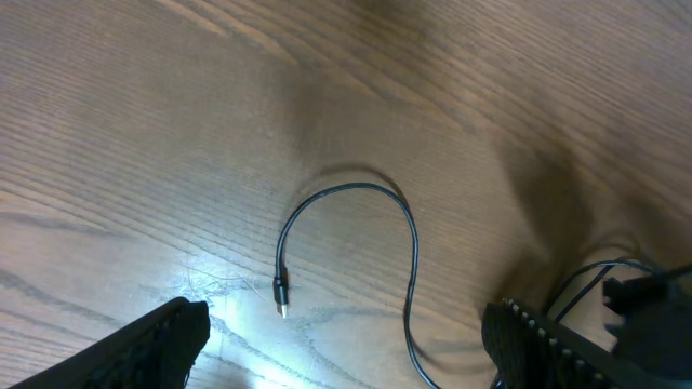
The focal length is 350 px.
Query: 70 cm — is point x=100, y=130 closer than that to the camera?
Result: Yep
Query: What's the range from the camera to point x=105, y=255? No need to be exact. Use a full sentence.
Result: The estimated depth of point x=105, y=255 from the camera is 28 cm.
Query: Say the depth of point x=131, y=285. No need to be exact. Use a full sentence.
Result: The estimated depth of point x=131, y=285 from the camera is 28 cm.
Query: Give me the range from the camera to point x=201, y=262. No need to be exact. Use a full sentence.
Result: In camera coordinates, point x=201, y=262 has a depth of 29 cm.
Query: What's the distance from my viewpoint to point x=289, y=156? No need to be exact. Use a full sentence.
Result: Point x=289, y=156 lies at roughly 30 cm from the camera.
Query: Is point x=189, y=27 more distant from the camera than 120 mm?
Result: Yep
